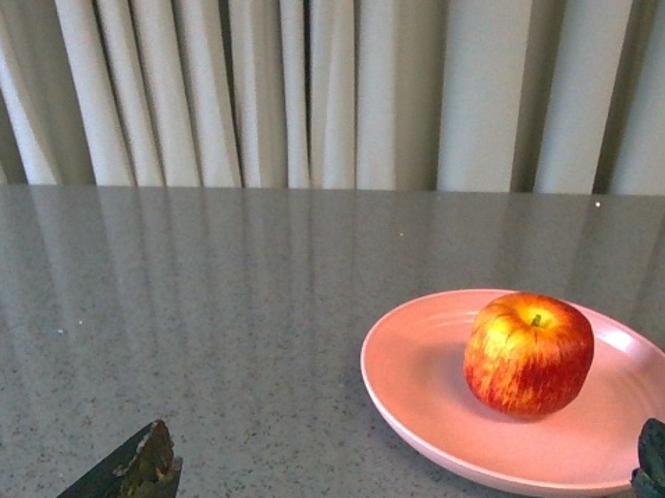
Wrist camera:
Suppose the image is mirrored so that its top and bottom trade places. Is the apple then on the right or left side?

Right

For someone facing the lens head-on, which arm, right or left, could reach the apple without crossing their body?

Left

